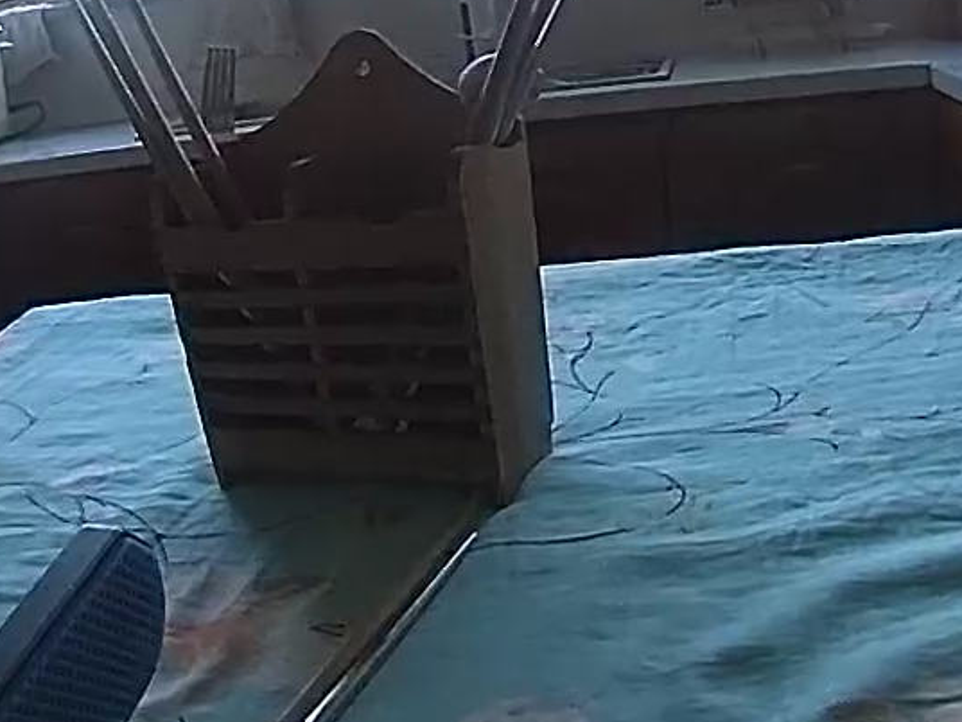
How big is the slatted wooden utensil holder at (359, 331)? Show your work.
Physical span ≈ 18.5 cm
Opposite edges: (331, 49), (367, 479)
Span in pixels = √((367 − 331)² + (479 − 49)²) = 432 px
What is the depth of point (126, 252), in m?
1.52
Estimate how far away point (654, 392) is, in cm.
52.1
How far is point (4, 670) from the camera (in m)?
0.07
